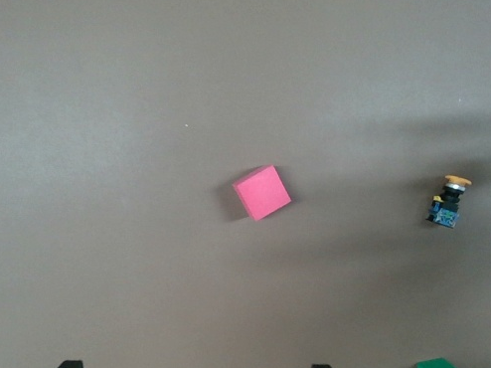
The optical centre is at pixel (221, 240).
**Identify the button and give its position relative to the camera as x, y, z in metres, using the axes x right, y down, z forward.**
[0.359, -0.060, 0.607]

